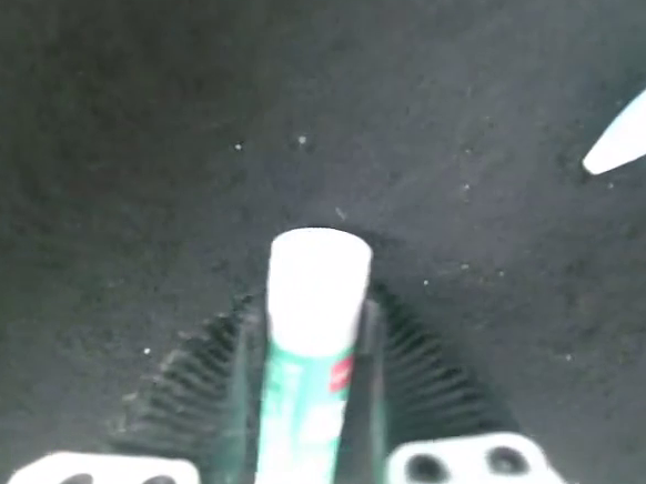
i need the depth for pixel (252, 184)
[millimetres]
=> 118
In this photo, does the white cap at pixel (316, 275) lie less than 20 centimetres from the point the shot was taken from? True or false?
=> true
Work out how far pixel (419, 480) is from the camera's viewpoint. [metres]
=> 0.075
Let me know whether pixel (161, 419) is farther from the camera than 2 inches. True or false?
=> true
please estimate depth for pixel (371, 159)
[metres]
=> 0.115
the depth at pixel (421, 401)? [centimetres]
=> 9.2
